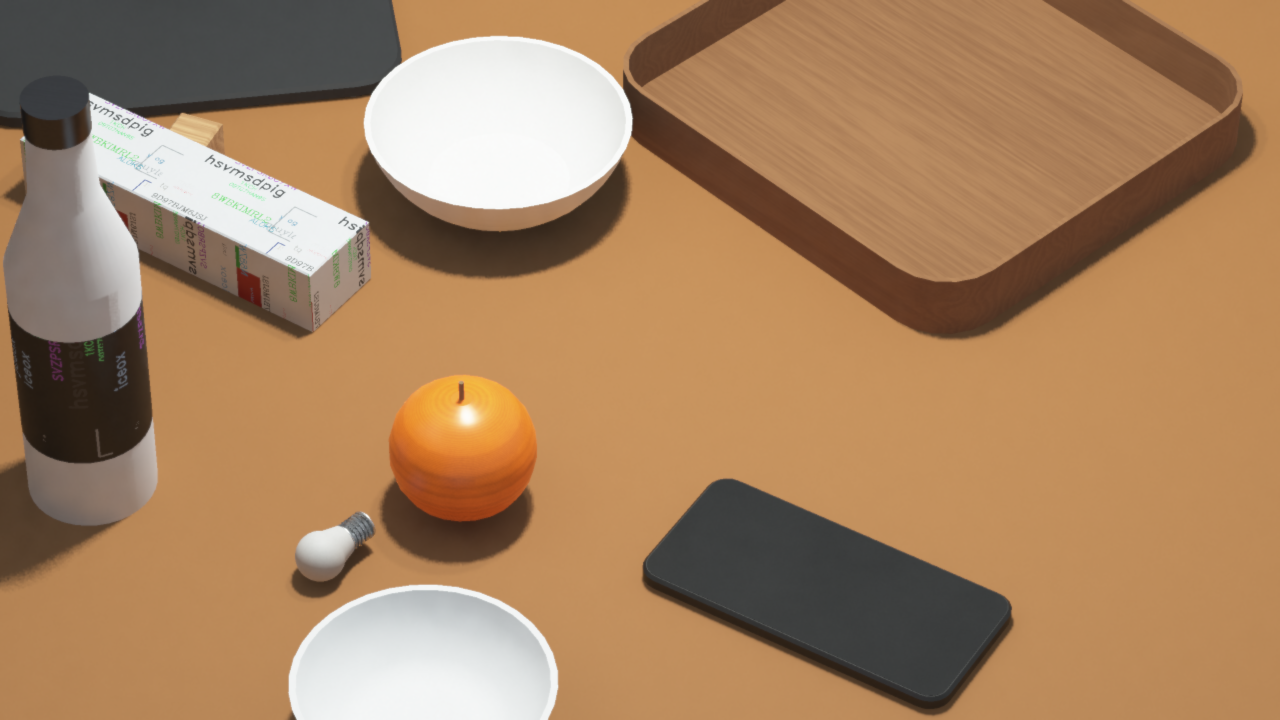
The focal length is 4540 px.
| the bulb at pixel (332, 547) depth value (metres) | 2.05 |
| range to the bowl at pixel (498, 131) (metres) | 2.29 |
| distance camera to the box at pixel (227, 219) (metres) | 2.19 |
